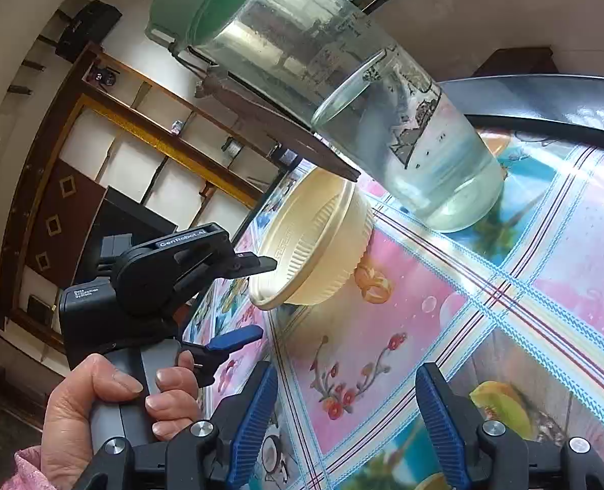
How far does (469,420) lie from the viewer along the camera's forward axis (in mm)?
68

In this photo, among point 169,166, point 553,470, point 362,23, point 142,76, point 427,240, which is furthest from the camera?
point 169,166

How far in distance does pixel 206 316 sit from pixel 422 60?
1.38 metres

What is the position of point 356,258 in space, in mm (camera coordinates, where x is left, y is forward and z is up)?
(-39, 225, -10)

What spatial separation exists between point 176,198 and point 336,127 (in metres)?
2.52

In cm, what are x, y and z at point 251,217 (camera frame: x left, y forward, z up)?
(11.5, 70.4, 6.3)

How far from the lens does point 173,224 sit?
7.673 ft

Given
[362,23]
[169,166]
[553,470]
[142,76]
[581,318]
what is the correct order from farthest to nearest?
[169,166]
[142,76]
[362,23]
[581,318]
[553,470]

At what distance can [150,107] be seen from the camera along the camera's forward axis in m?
2.05

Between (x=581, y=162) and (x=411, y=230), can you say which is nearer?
(x=581, y=162)

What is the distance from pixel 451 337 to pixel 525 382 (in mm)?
47

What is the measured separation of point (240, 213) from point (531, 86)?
2.49 meters

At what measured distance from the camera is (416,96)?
0.12 meters

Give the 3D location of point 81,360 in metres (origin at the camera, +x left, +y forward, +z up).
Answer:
(0.132, 0.139, -0.060)

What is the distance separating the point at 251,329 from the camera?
0.28m

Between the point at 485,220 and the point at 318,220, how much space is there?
0.609 ft

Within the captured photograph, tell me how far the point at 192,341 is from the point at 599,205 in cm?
67.4

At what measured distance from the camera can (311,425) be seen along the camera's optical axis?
182mm

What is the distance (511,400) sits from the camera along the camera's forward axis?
3.53 inches

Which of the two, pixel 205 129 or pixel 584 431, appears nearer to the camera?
pixel 584 431

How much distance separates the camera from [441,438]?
0.07 meters

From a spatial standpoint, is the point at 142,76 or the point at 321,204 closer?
the point at 321,204

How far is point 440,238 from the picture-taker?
0.18 metres
